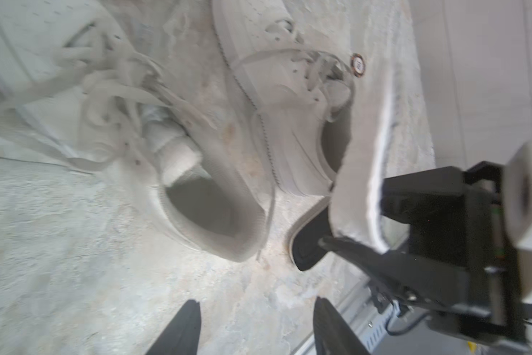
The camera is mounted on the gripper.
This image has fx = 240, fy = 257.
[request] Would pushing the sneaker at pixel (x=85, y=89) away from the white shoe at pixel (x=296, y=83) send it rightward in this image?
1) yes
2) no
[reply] 2)
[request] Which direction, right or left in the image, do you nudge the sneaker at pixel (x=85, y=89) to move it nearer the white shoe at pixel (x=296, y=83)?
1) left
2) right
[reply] 2)
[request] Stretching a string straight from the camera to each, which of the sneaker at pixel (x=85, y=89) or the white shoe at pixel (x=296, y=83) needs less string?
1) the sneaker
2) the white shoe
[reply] 1)
